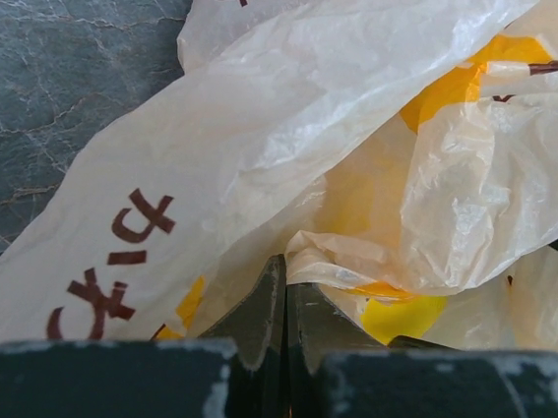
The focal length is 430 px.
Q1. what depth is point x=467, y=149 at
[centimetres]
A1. 11.6 cm

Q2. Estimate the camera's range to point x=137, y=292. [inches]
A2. 3.9 in

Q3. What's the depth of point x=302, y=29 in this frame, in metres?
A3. 0.118 m

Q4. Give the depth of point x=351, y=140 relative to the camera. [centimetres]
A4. 11.9 cm

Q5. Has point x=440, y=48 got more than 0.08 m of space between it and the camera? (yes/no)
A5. yes

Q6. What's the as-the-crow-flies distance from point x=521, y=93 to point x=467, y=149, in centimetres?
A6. 3.5 cm

